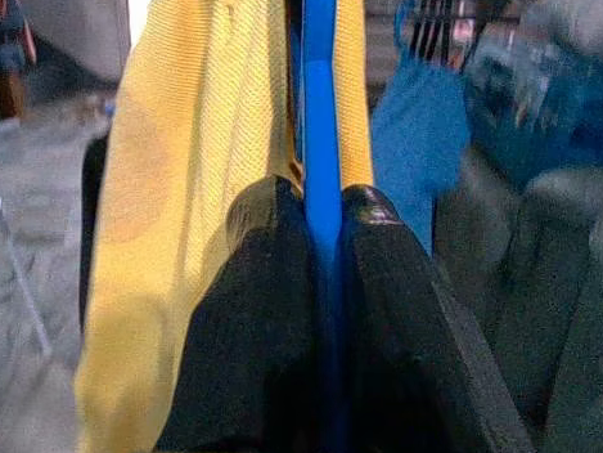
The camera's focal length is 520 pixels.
**What's the z-distance of the spot at column 224, row 19 from the camera? Use a full sentence.**
In camera coordinates, the spot at column 224, row 19 has a depth of 0.122 m.

**So is the spot at column 292, row 161 further from the camera than 0.16 m, would you say? Write 1 for yes and 0 for no.**
0

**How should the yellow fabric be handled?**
Grip gently and avoid snagging it.

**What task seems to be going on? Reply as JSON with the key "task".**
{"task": "handling hanging clothes"}

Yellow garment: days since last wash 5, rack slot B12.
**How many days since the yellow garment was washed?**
5 days

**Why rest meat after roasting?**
Resting lets the juices settle back into the meat, so less is lost when it is cut.

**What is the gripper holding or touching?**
The gripper's dark fingers are around a narrow blue piece, right by the yellow fabric.

**Tell me how far into the scene the yellow shirt at pixel column 193, row 110 sits, measured from the camera. Use a full sentence.**
In this image, the depth of the yellow shirt at pixel column 193, row 110 is roughly 0.140 m.

